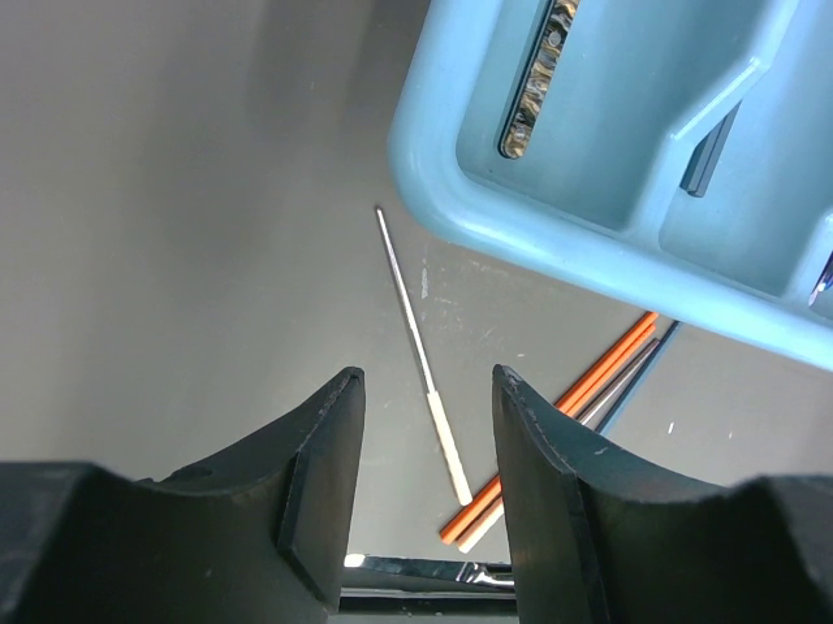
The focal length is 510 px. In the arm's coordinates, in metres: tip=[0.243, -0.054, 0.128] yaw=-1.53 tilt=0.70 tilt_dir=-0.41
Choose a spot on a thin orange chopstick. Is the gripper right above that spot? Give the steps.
Thin orange chopstick: pixel (605, 367)
Spot straight below the gripper: (350, 299)
Error right in the image ≈ 0.158 m
Error up in the image ≈ -0.055 m
Image right, in the arm's axes = (cos(yaw), sin(yaw)) = (cos(-1.53), sin(-1.53)) = (0.041, -0.999)
Image up, in the arm's axes = (-sin(yaw), cos(yaw)) = (0.999, 0.041)
Move = error right × image right + error up × image up = 0.158 × (0.041, -0.999) + (-0.055) × (0.999, 0.041) = (-0.048, -0.160) m
New position = tip + move = (0.243, -0.054) + (-0.048, -0.160) = (0.195, -0.214) m
Distance to move = √((-0.048)² + (-0.160)²) = 0.167 m
Lined up (within 0.02 m)? 0.167 ≥ 0.02, so no
